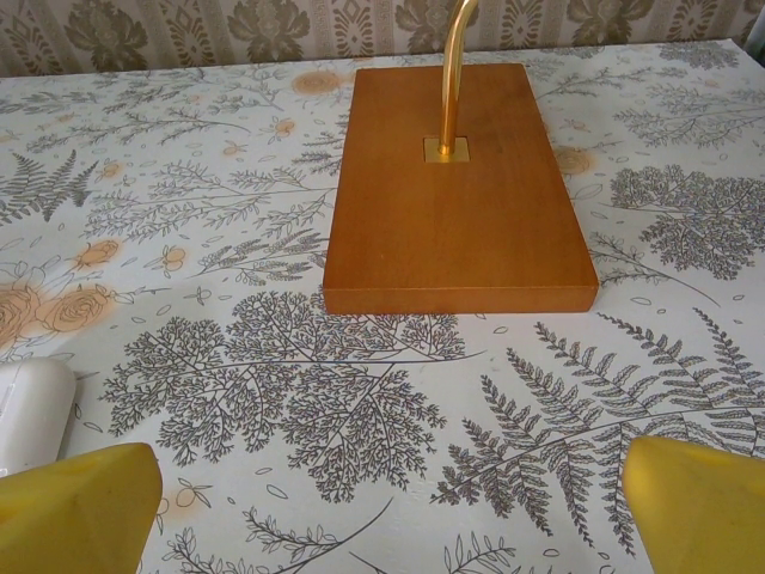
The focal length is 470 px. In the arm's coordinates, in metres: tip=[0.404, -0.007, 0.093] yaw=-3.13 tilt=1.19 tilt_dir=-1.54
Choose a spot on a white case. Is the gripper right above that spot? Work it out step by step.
White case: at (30, 413)
Going straight down, the gripper lands at: (404, 560)
Gap right in the picture ≈ -0.135 m
Gap up in the picture ≈ 0.046 m
Picture right, in the arm's axes = (cos(yaw), sin(yaw)) = (cos(-3.13), sin(-3.13)) = (-1.000, -0.012)
Picture up, in the arm's axes = (-sin(yaw), cos(yaw)) = (0.012, -1.000)
Move = gap right · picture right + gap up · picture up = -0.135 · (-1.000, -0.012) + 0.046 · (0.012, -1.000) = (0.136, -0.044) m
Goal = tip + move = (0.404, -0.007) + (0.136, -0.044) = (0.540, -0.051) m
Length of the move = √(0.136² + (-0.044)²) = 0.143 m
Lined up (within 0.02 m)? 0.143 ≥ 0.02, so no
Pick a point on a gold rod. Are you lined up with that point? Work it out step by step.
Gold rod: at (453, 72)
Going straight down, the gripper lands at: (404, 560)
Gap right in the picture ≈ 0.034 m
Gap up in the picture ≈ 0.200 m
Picture right, in the arm's axes = (cos(yaw), sin(yaw)) = (cos(-3.13), sin(-3.13)) = (-1.000, -0.012)
Picture up, in the arm's axes = (-sin(yaw), cos(yaw)) = (0.012, -1.000)
Move = gap right · picture right + gap up · picture up = 0.034 · (-1.000, -0.012) + 0.200 · (0.012, -1.000) = (-0.032, -0.200) m
Goal = tip + move = (0.404, -0.007) + (-0.032, -0.200) = (0.372, -0.207) m
Length of the move = √((-0.032)² + (-0.200)²) = 0.203 m
Lined up (within 0.02 m)? 0.203 ≥ 0.02, so no
